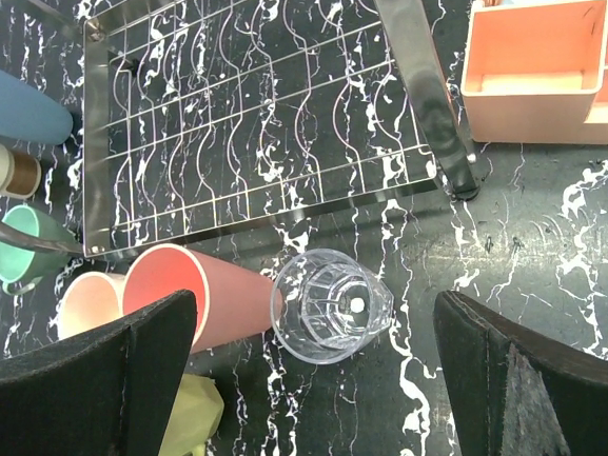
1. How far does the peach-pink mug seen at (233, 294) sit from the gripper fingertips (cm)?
19.6 centimetres
